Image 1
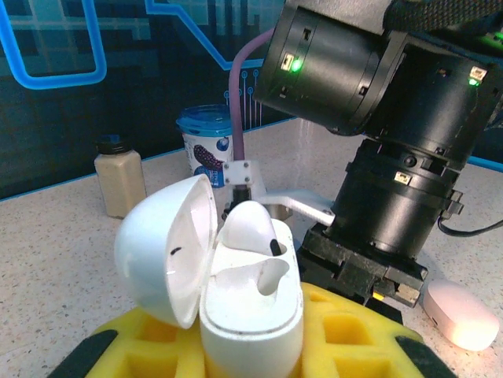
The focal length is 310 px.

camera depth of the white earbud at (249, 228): 2.9 in
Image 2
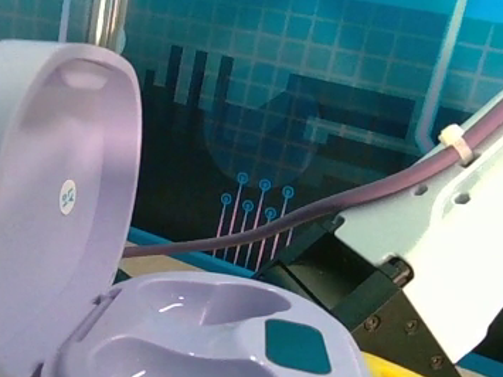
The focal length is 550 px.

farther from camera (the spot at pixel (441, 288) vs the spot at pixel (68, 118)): The spot at pixel (441, 288)
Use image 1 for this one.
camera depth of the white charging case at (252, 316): 2.2 in
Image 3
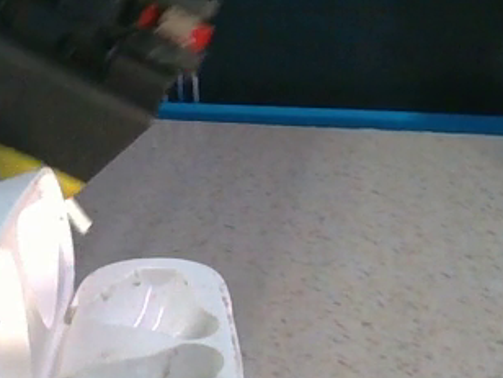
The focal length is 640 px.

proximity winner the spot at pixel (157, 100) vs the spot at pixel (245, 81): The spot at pixel (157, 100)
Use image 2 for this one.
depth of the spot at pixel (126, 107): 3.6 in
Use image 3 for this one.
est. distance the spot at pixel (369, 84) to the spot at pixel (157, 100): 19.8 in
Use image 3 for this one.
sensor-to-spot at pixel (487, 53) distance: 25.2 in
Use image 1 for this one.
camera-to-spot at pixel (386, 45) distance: 5.6 in
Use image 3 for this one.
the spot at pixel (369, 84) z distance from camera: 26.5 in
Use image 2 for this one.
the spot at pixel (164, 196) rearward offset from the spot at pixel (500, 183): 26.7 in
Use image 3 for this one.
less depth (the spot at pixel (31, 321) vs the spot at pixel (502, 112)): The spot at pixel (31, 321)
